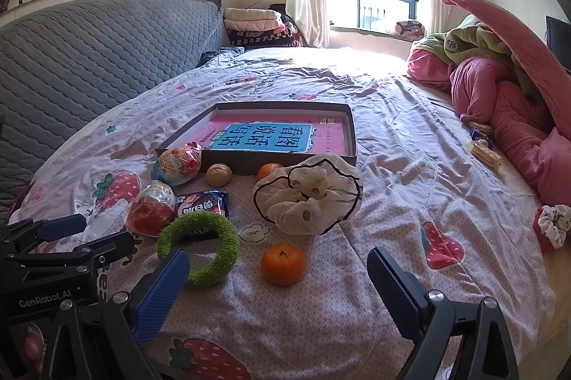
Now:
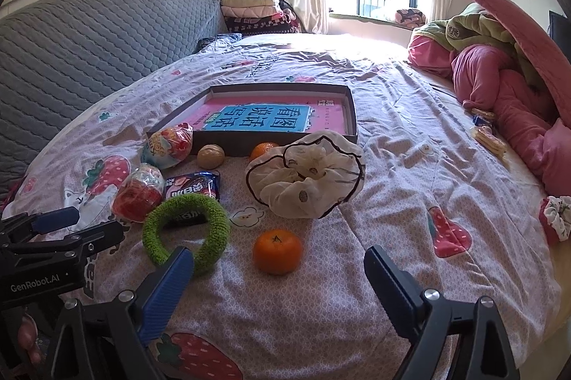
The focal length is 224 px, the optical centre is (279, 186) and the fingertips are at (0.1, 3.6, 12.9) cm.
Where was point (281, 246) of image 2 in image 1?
[286, 260]
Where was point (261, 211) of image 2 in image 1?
[267, 227]
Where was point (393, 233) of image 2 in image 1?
[389, 247]
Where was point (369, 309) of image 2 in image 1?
[366, 316]
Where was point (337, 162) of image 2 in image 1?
[337, 184]
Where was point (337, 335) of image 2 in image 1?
[337, 339]
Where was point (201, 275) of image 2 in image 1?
[214, 286]
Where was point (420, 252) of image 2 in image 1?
[413, 264]
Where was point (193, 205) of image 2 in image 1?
[206, 222]
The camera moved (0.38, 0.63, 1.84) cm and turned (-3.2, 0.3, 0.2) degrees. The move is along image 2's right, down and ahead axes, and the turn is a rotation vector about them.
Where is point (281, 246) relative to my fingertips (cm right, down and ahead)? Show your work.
In image 1: (286, 260)
Lens distortion: small
Without the rotation = (286, 260) rotated by (3.2, -0.3, -0.2) degrees = (285, 246)
Disparity in x = 285 - 281 = 4 px, too small to triangulate
Depth ≈ 15.8 cm
Right of the camera ≈ 0.1 cm
Down from the camera ≈ 4.4 cm
Offset = (right, down, depth) - fingertips = (0.1, 4.4, 15.8) - (0.1, 3.6, 12.9) = (0.0, 0.8, 2.9) cm
Between the fingers? no
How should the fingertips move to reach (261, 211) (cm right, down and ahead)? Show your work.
In image 1: (267, 227)
Lens distortion: small
Without the rotation = (267, 227) rotated by (3.2, -0.3, -0.2) degrees = (266, 214)
Disparity in x = 266 - 261 = 5 px, too small to triangulate
Depth ≈ 21.4 cm
Right of the camera = (x - centre x) × depth / focal length = (261 - 279) × 21.4 / 224 = -1.7 cm
Down from the camera = (y - centre y) × depth / focal length = (211 - 186) × 21.4 / 224 = 2.4 cm
Offset = (right, down, depth) - fingertips = (-1.7, 2.4, 21.4) - (0.1, 3.6, 12.9) = (-1.8, -1.2, 8.5) cm
Between the fingers? no
